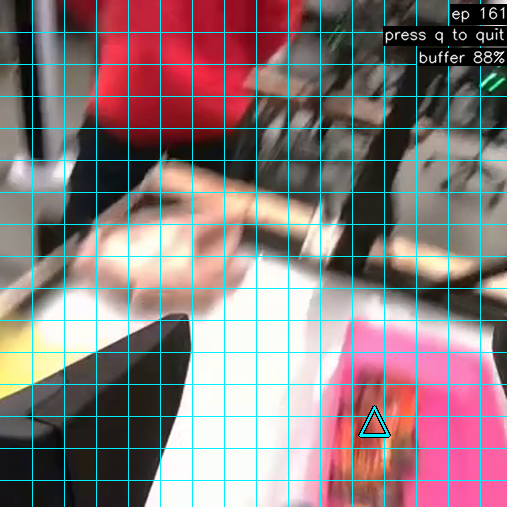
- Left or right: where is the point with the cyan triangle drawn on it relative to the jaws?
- Right
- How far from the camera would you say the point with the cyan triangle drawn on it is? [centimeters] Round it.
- 51 cm
